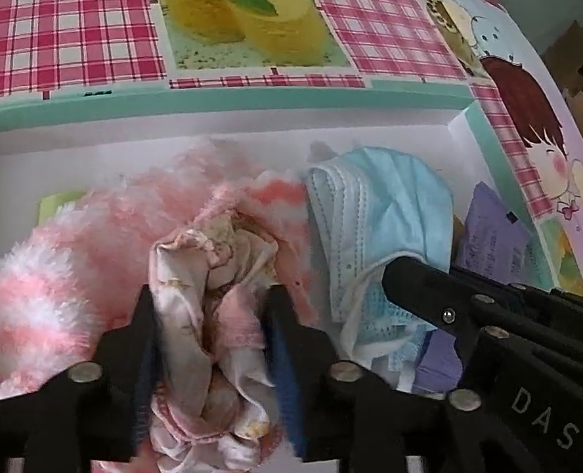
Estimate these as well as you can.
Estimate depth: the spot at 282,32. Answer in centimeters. roughly 22.2 cm
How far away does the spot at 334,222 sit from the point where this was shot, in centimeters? roughly 15.4 cm
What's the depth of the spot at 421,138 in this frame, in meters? roughly 0.235 m
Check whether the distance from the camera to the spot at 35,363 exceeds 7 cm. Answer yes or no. yes
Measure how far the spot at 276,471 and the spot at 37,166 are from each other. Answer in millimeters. roughly 157 mm
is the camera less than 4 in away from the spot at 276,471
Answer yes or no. no
